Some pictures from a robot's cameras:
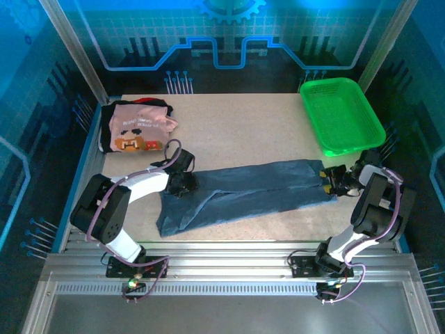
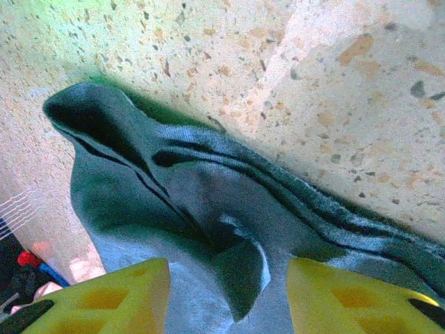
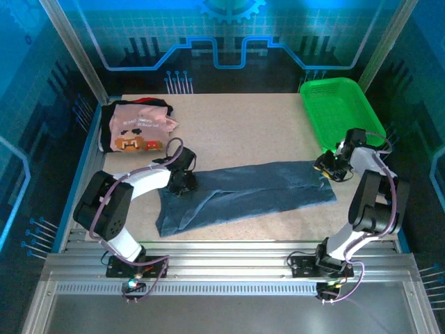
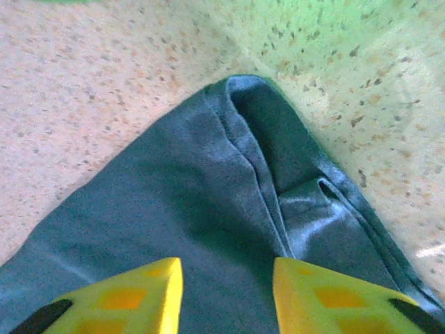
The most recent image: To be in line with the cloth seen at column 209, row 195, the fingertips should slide 1 cm to the left.
